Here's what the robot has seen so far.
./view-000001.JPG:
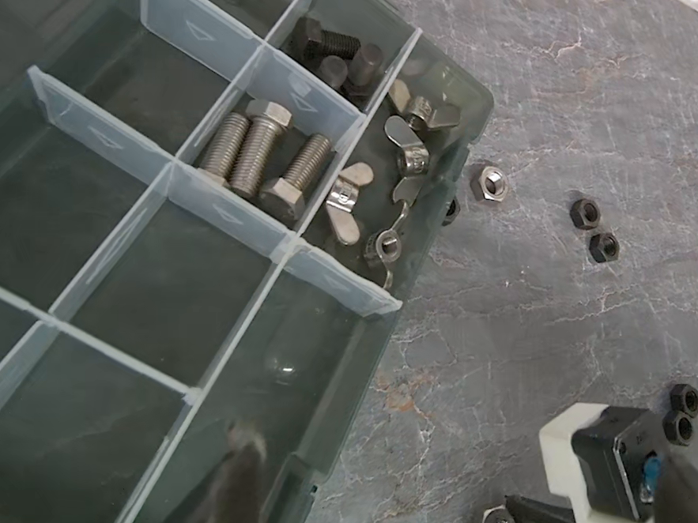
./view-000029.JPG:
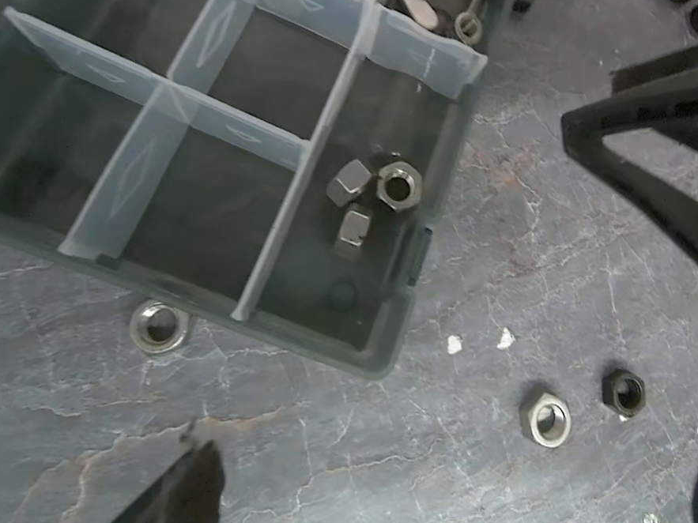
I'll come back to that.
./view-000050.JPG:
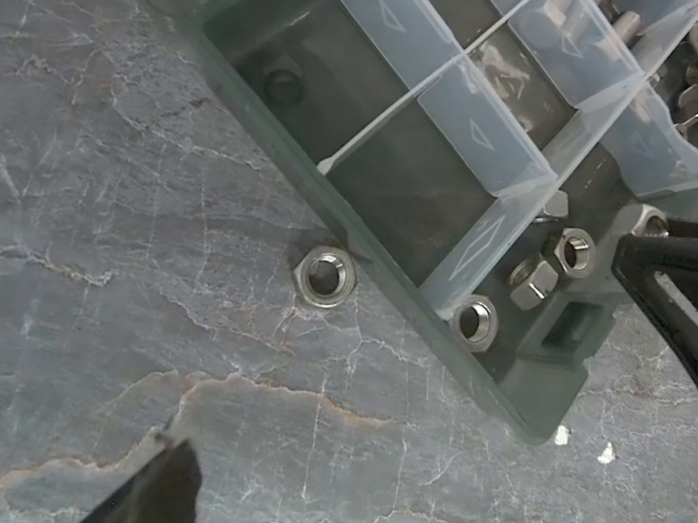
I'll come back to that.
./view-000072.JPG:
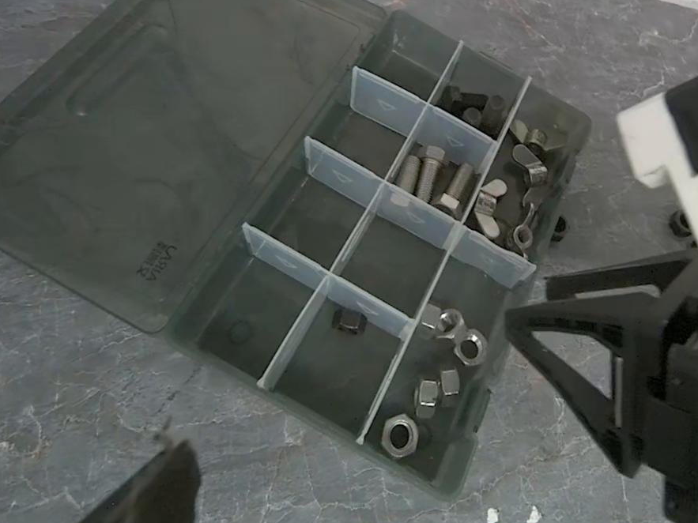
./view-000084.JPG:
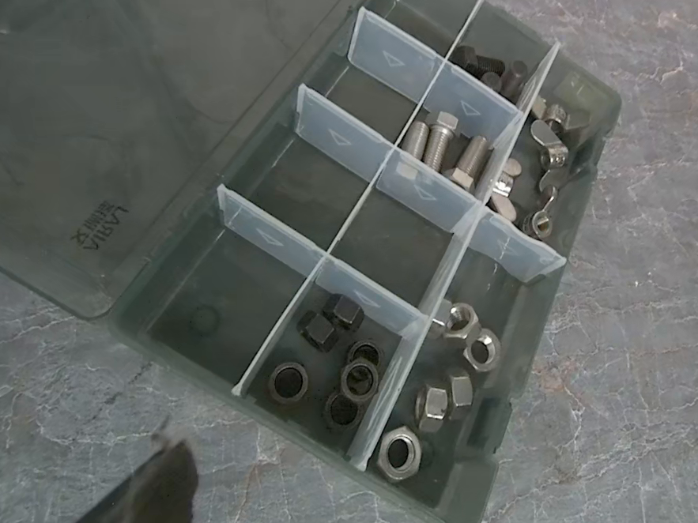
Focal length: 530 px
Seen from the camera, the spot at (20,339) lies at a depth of 31.1 centimeters.
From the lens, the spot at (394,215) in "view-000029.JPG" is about 28.7 centimeters away.
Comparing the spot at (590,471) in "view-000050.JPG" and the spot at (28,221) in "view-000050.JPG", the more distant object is the spot at (590,471) in "view-000050.JPG".
